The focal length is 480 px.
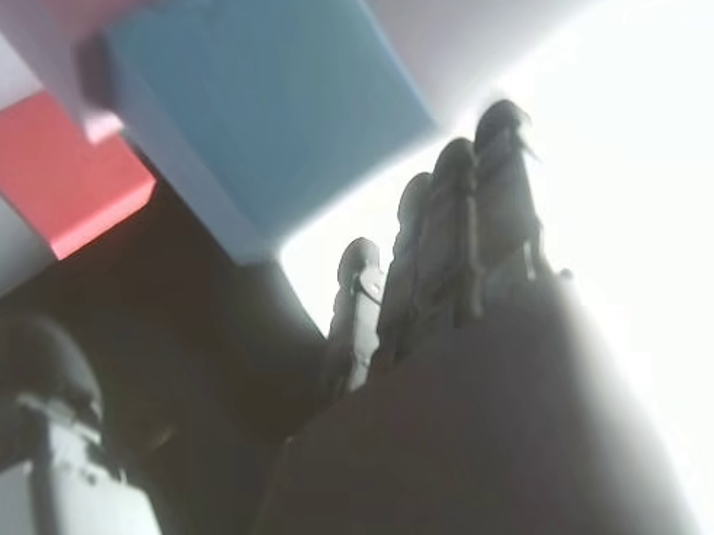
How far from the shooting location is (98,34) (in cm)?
10.6

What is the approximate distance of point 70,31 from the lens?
102mm

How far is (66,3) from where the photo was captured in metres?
0.101

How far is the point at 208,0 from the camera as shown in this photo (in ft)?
0.379

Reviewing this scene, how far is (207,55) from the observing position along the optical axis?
0.379 ft

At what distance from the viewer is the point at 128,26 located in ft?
0.356

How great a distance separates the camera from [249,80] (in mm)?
118
